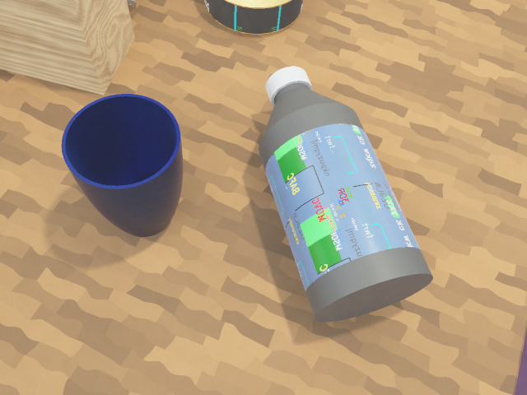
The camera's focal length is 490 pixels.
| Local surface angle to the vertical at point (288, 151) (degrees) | 45 |
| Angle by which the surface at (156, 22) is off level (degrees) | 0 |
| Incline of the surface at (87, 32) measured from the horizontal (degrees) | 89 |
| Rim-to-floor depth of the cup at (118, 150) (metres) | 0.08 |
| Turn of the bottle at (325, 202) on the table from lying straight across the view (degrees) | 74 |
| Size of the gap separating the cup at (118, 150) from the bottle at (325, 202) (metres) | 0.05 |
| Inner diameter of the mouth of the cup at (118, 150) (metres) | 0.06 |
